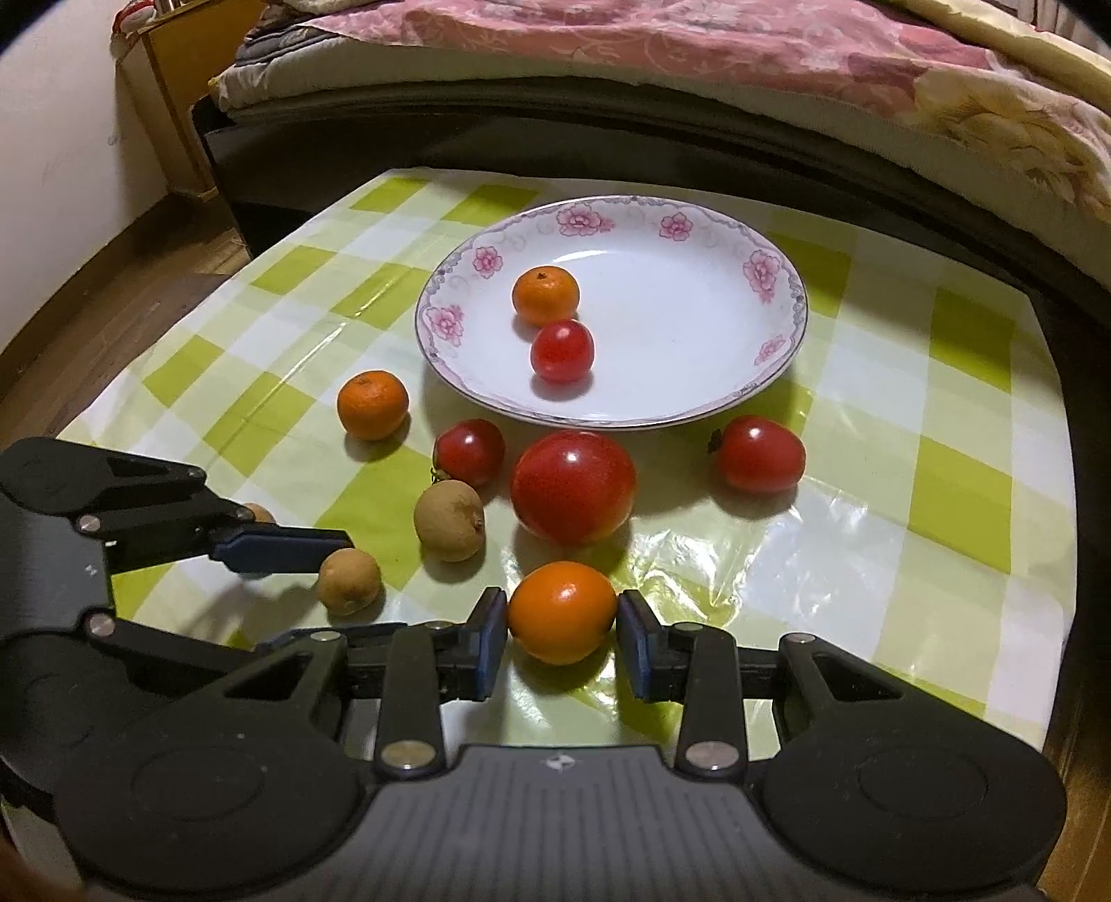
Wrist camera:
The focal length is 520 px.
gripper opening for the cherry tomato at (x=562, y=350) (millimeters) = 27
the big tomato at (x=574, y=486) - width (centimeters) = 4.2
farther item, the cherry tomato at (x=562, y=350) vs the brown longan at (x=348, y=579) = cherry tomato
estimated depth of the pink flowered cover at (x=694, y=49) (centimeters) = 20.1
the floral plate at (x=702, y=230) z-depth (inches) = 10.1
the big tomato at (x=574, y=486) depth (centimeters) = 16.4
